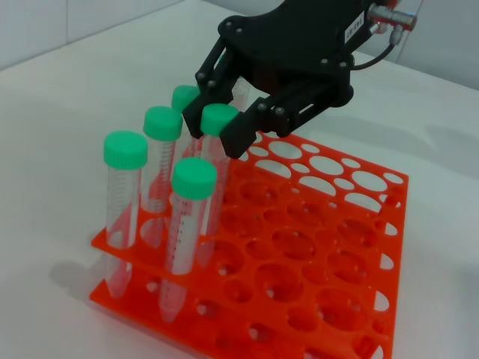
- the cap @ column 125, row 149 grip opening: 2.0 cm
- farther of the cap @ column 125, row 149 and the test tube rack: the test tube rack
